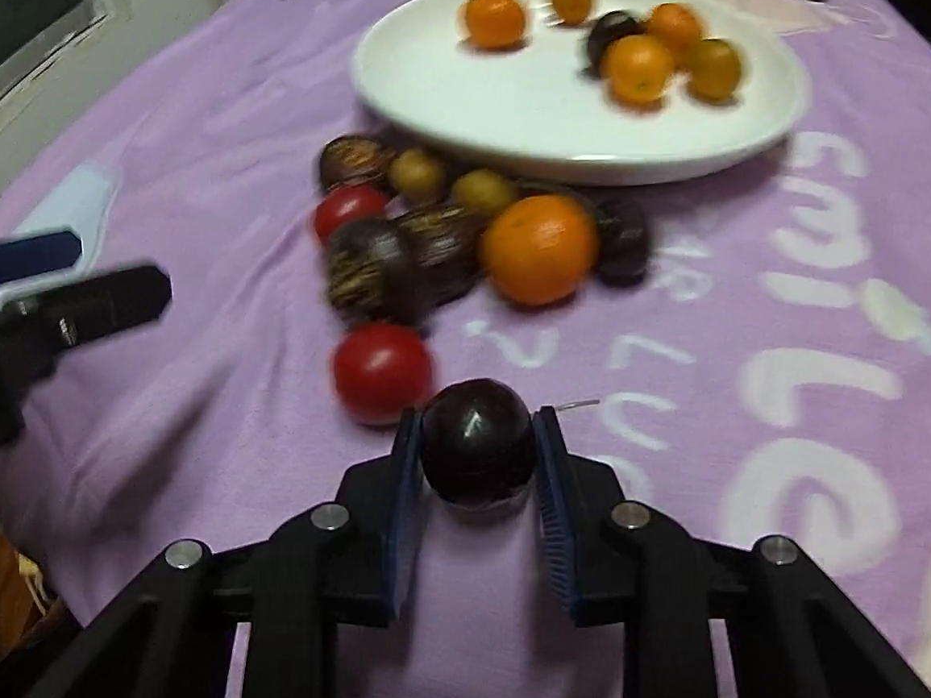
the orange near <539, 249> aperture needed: 4.0 cm
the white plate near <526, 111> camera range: 24.5 cm
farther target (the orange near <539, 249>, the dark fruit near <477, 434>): the orange
